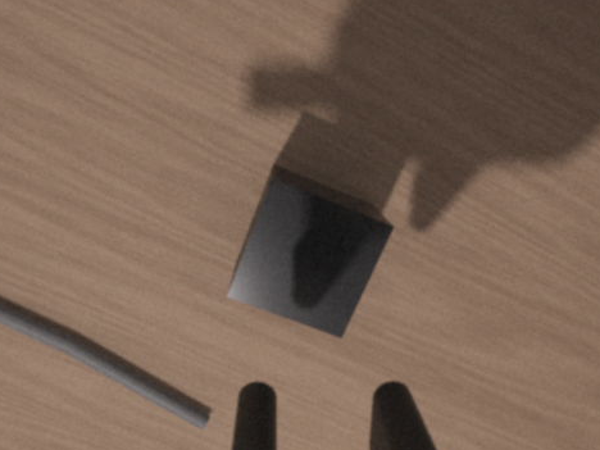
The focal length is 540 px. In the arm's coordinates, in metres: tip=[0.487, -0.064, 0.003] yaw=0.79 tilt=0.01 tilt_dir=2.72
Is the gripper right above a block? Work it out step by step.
Block: pixel (309, 251)
Spot straight below the gripper: (305, 296)
Error right in the image: about -0.001 m
Error up in the image: about 0.025 m
Image right, in the arm's axes = (cos(yaw), sin(yaw)) = (cos(0.79), sin(0.79)) = (0.704, 0.710)
Image up, in the arm's axes = (-sin(yaw), cos(yaw)) = (-0.710, 0.704)
Move = error right * image right + error up * image up = -0.001 * (0.704, 0.710) + 0.025 * (-0.710, 0.704) = (-0.018, 0.017) m
New position = tip + move = (0.487, -0.064) + (-0.018, 0.017) = (0.469, -0.047) m
Distance to move = sqrt((-0.018)^2 + 0.017^2) = 0.025 m
Lined up (within 0.02 m)? 0.025 >= 0.02, so no
